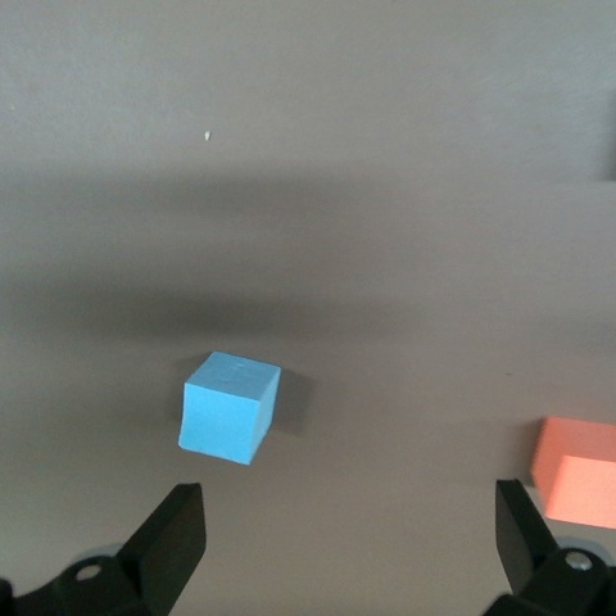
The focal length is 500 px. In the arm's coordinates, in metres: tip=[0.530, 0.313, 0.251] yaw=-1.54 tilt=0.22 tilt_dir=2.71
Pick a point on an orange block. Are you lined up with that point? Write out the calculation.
Orange block: at (589, 471)
Going straight down, the gripper lands at: (397, 289)
Gap right in the picture: about 0.150 m
Gap up in the picture: about -0.125 m
Picture right, in the arm's axes = (cos(yaw), sin(yaw)) = (cos(-1.54), sin(-1.54)) = (0.031, -1.000)
Picture up, in the arm's axes = (-sin(yaw), cos(yaw)) = (1.000, 0.031)
Move = gap right * picture right + gap up * picture up = 0.150 * (0.031, -1.000) + (-0.125) * (1.000, 0.031) = (-0.120, -0.154) m
Target = tip + move = (0.530, 0.313) + (-0.120, -0.154) = (0.410, 0.159) m
Distance to move = sqrt((-0.120)^2 + (-0.154)^2) = 0.195 m
Lined up (within 0.02 m)? 0.195 >= 0.02, so no
